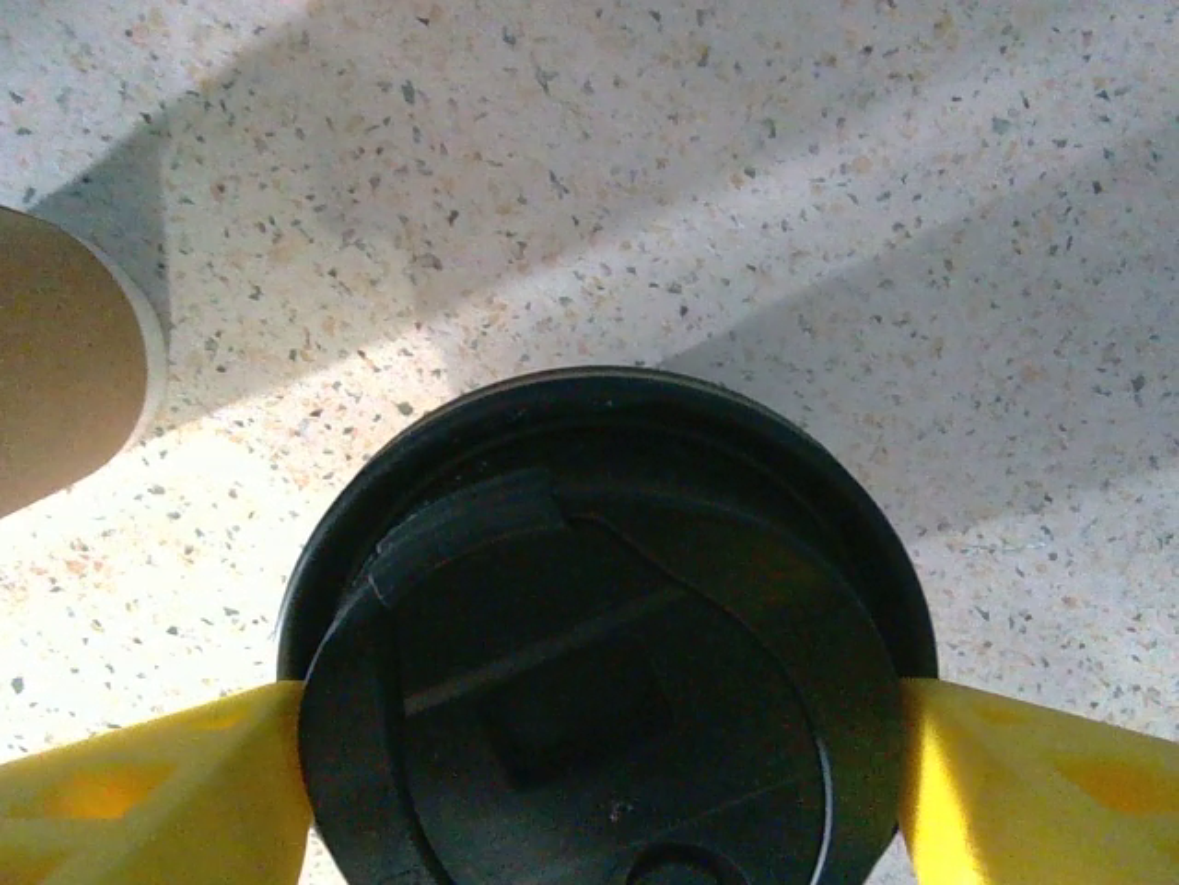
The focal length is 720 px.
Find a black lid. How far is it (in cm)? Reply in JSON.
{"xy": [603, 664], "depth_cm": 8.1}
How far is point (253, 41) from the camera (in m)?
0.17
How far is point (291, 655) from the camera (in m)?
0.10
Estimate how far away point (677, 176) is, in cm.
16.9
